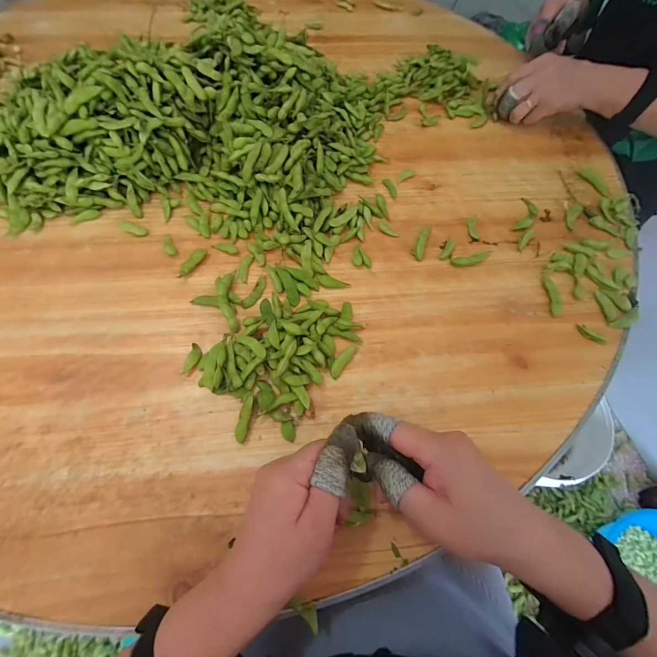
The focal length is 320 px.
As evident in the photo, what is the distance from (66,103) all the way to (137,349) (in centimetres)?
30.3

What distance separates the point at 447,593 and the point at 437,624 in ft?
0.126

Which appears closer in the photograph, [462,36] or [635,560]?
[462,36]

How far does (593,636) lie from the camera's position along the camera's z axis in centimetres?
18.5

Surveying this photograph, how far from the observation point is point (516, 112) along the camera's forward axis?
51.0 cm

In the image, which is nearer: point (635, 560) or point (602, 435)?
point (602, 435)

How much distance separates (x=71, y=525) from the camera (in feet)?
0.910

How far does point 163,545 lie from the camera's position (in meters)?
0.271

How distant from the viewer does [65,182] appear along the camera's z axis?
395 millimetres

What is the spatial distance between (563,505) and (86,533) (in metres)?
1.201

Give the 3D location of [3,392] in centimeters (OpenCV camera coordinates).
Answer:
(-32.3, 6.4, 32.0)

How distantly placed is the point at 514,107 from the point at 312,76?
1.053 ft

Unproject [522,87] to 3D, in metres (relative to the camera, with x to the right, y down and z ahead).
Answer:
(0.294, -0.365, 0.487)

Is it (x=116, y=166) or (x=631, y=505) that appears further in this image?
(x=631, y=505)

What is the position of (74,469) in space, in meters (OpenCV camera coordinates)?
(-0.232, 0.129, 0.294)

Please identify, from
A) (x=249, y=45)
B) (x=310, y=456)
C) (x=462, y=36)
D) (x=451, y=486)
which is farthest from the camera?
(x=462, y=36)

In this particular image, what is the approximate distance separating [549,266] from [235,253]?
0.393m

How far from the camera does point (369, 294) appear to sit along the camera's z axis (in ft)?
1.256

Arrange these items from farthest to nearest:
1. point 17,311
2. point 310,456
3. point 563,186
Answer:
point 563,186 > point 17,311 > point 310,456

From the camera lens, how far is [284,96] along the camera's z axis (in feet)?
1.383

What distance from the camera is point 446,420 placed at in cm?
32.6

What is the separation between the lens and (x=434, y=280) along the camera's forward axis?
39.5 centimetres

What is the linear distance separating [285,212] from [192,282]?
0.461 ft
